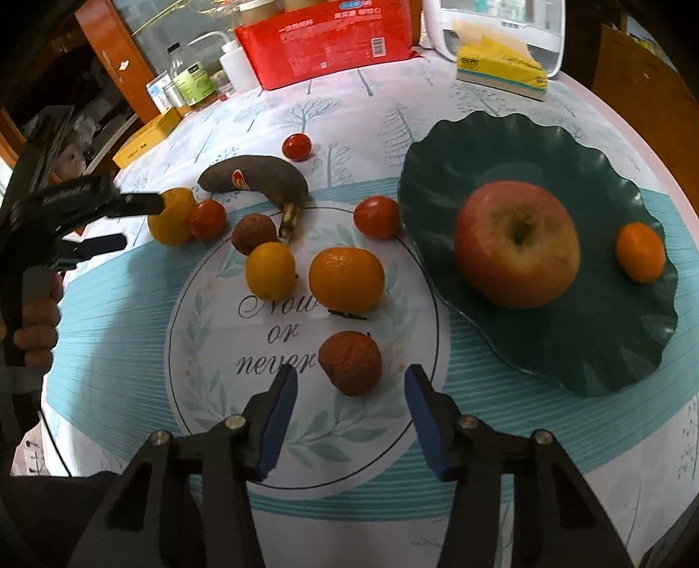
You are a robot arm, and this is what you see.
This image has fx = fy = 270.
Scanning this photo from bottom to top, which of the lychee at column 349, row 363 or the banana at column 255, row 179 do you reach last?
The banana.

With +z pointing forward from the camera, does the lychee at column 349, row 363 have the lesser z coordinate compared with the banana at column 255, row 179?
Yes.

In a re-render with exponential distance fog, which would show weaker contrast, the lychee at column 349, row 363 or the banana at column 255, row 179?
The banana.

